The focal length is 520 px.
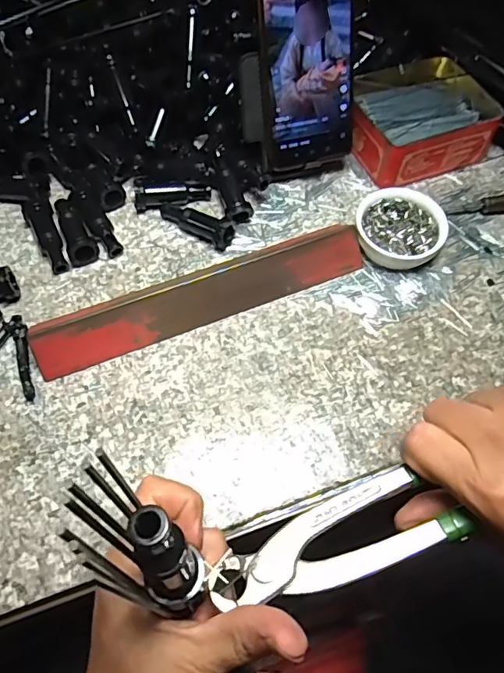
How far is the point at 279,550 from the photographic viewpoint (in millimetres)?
229

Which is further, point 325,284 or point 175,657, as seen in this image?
point 325,284

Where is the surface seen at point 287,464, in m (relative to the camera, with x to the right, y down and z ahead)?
(0.024, 0.086, 0.344)

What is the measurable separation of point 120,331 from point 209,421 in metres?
0.093

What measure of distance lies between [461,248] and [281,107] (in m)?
0.193

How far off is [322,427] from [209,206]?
0.733 ft

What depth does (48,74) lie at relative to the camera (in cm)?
45.6

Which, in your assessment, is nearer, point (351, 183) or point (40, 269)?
point (40, 269)

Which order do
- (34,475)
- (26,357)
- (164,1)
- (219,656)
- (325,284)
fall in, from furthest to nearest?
(164,1)
(325,284)
(26,357)
(34,475)
(219,656)

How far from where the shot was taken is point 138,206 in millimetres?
447

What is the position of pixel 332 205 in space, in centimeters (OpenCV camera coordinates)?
(7.3, -11.7, 46.3)

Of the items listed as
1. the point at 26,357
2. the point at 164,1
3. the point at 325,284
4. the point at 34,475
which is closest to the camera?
the point at 34,475

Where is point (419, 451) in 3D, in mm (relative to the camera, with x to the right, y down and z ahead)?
(75, 51, 230)

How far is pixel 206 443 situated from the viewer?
1.145ft

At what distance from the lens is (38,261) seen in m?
0.423

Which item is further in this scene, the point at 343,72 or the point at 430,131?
the point at 430,131

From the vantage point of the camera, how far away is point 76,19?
0.463 meters

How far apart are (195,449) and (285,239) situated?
198mm

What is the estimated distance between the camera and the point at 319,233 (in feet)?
1.378

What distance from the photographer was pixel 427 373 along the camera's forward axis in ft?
1.248

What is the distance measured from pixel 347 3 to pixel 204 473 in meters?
0.366

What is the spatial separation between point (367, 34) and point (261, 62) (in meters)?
0.170

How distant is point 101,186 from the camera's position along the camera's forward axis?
1.451 ft
